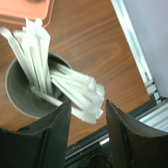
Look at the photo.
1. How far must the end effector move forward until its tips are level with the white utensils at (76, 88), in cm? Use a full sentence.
The white utensils at (76, 88) lies ahead of the gripper tips, along the gripper axis, by 4.6 centimeters.
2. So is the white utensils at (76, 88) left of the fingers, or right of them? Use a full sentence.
The lateral correction needed for the white utensils at (76, 88) is to the left.
